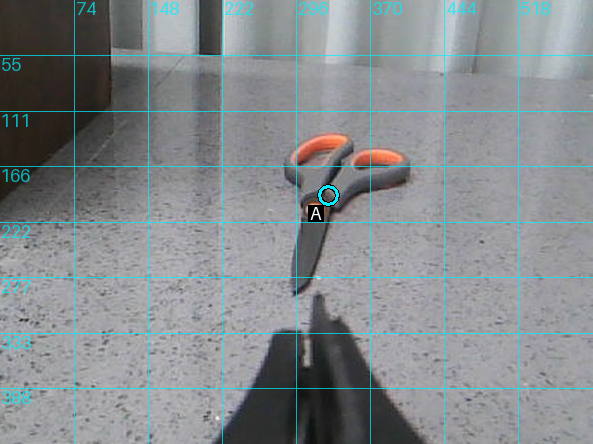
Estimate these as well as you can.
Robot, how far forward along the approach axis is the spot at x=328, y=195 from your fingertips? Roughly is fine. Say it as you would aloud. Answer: Thirty centimetres.
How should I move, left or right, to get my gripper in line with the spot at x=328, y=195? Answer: Right.
